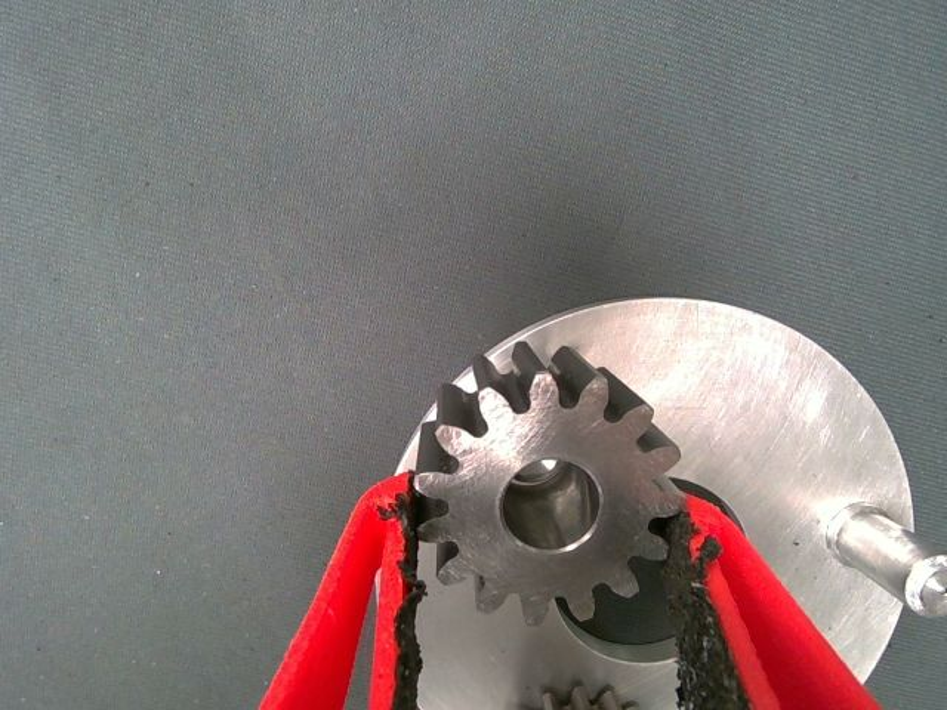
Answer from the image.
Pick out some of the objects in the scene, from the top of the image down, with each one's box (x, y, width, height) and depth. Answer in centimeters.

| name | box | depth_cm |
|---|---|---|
| round metal plate | [417, 299, 496, 411] | 13.6 |
| metal peg | [827, 503, 120, 114] | 13.3 |

